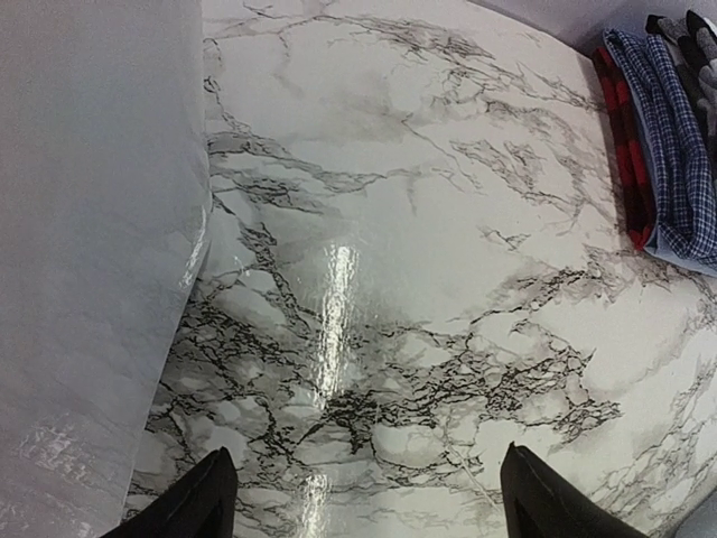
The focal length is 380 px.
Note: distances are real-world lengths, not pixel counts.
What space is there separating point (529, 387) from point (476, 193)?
118 mm

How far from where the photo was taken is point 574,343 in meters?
0.21

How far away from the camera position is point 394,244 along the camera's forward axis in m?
0.19

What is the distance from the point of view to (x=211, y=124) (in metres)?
0.18

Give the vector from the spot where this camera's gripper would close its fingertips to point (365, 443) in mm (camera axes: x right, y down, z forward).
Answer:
(-1, 28, 79)

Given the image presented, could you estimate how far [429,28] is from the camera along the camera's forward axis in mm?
234

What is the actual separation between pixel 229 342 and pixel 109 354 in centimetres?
6.0

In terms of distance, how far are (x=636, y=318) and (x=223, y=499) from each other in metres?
0.28

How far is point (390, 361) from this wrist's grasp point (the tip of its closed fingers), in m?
0.09

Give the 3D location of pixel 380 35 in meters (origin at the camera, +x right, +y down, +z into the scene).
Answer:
(0.010, -0.163, 0.221)

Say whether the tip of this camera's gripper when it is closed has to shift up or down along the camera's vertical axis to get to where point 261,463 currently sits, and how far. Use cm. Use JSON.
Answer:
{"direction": "down", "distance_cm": 3.5}

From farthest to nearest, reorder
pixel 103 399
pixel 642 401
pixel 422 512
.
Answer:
pixel 642 401
pixel 422 512
pixel 103 399

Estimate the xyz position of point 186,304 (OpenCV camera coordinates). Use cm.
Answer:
(-8.4, 1.3, 16.4)

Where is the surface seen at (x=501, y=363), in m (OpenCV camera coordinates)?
(0.075, 0.048, 0.197)

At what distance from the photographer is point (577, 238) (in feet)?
0.75

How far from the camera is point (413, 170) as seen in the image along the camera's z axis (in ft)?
0.68

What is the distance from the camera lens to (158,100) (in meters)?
0.18

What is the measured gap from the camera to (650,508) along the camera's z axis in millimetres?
210

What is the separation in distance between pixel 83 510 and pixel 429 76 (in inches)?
12.63

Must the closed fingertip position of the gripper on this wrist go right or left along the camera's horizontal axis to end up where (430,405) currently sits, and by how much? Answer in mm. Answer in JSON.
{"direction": "right", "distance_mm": 32}

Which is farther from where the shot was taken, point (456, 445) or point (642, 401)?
point (642, 401)

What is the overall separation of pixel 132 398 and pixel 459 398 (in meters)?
0.16

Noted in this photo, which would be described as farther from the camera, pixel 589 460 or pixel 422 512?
pixel 589 460

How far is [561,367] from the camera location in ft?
0.68

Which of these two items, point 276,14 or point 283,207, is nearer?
point 283,207

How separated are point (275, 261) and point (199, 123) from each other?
8.9 centimetres

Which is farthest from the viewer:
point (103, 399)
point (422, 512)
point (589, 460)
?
point (589, 460)
